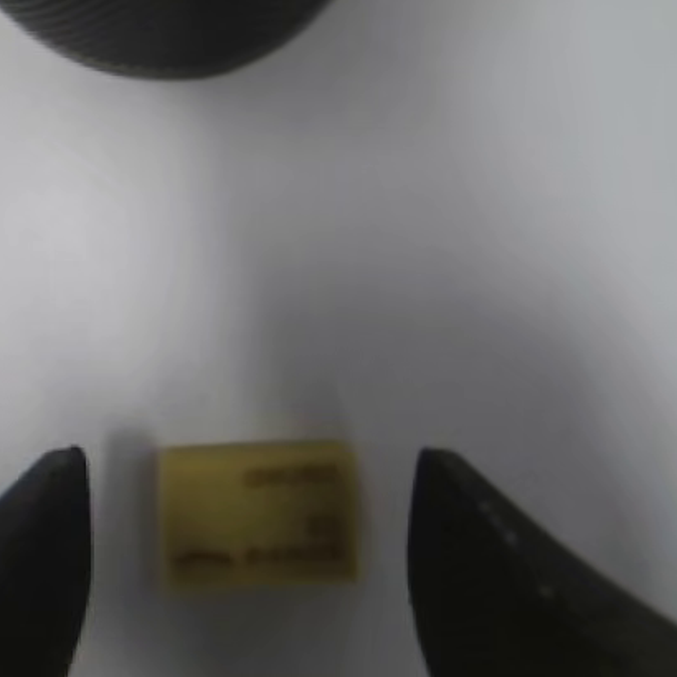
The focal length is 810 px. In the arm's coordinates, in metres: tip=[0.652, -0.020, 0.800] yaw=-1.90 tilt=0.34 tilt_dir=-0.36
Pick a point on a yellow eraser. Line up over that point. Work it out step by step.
Yellow eraser: pixel (253, 514)
Spot straight below the gripper: (244, 494)
Offset right in the image: about 0.001 m
Offset up in the image: about -0.004 m
Image right, in the arm's axes = (cos(yaw), sin(yaw)) = (cos(-1.90), sin(-1.90)) = (-0.323, -0.946)
Image up, in the arm's axes = (-sin(yaw), cos(yaw)) = (0.946, -0.323)
Move = offset right * image right + offset up * image up = 0.001 * (-0.323, -0.946) + (-0.004) * (0.946, -0.323) = (-0.004, 0.000) m
New position = tip + move = (0.652, -0.020) + (-0.004, 0.000) = (0.648, -0.020) m
Distance to move = sqrt((-0.004)^2 + 0.000^2) = 0.004 m
Lined up before the move (within 0.02 m)? 0.004 < 0.02, so yes
